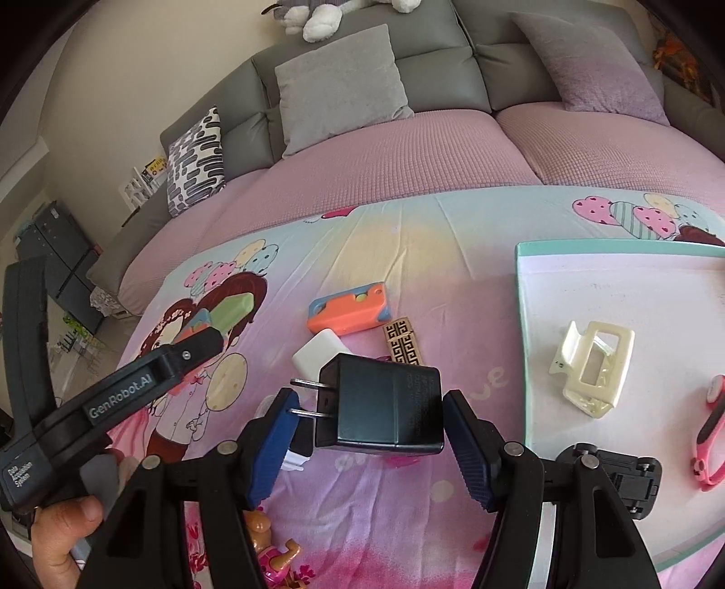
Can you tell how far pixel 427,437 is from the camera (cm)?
10.1
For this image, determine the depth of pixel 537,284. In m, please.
0.187
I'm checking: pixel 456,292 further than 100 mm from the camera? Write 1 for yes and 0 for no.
1
